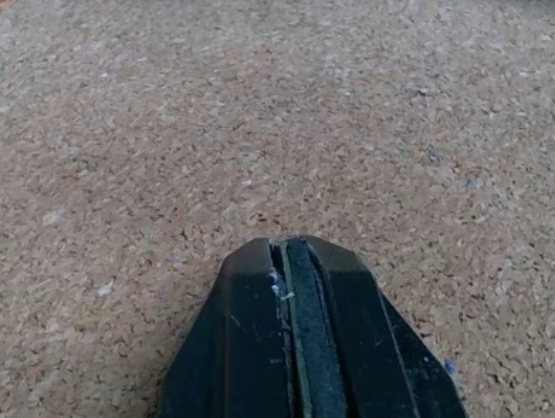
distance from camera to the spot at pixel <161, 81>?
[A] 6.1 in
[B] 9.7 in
A
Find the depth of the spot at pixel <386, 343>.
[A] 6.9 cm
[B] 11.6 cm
A
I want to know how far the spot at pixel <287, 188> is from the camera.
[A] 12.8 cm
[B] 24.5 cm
A
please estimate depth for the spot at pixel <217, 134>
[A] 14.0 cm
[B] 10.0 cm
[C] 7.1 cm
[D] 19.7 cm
A
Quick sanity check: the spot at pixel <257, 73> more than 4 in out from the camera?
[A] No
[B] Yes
B
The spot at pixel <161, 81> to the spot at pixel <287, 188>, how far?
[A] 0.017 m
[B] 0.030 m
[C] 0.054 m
C
